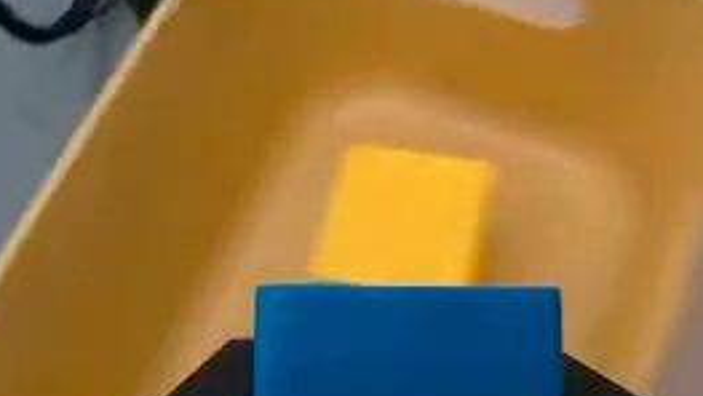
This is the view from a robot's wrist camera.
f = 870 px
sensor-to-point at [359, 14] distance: 7 inches.
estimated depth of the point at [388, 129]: 8 inches.
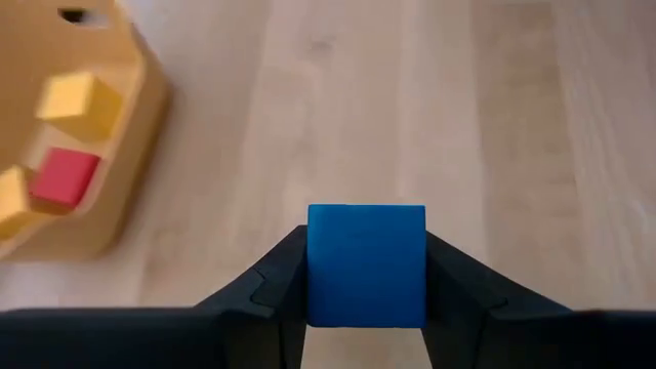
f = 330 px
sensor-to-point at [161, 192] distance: 8 inches.
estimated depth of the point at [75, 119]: 8 inches.
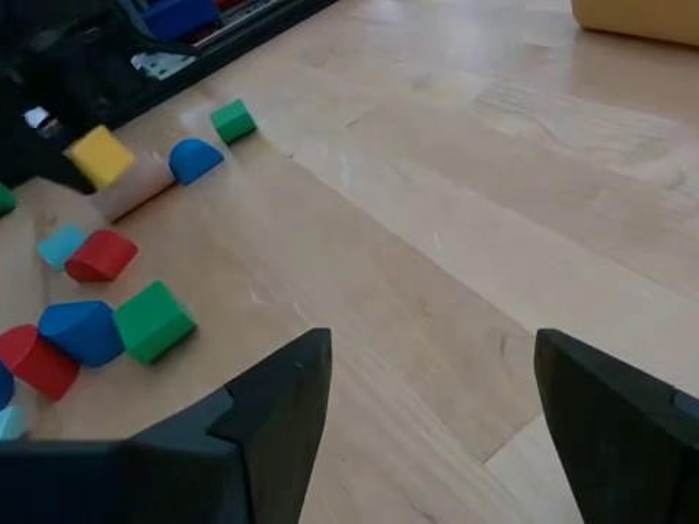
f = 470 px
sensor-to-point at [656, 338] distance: 6 inches.
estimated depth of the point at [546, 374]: 4 inches.
